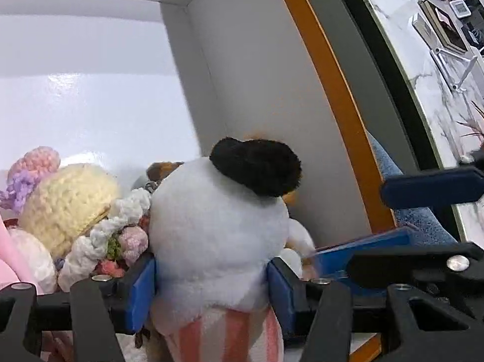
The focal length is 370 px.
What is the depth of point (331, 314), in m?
0.083
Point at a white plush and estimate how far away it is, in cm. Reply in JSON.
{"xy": [215, 236], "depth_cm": 12.7}
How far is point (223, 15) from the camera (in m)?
0.277
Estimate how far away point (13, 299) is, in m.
0.082
